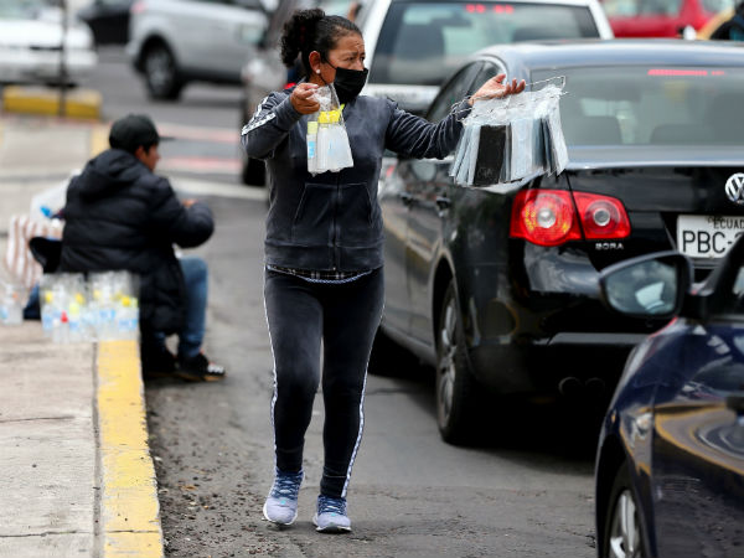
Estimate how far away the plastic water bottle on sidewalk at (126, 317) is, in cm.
1654.7
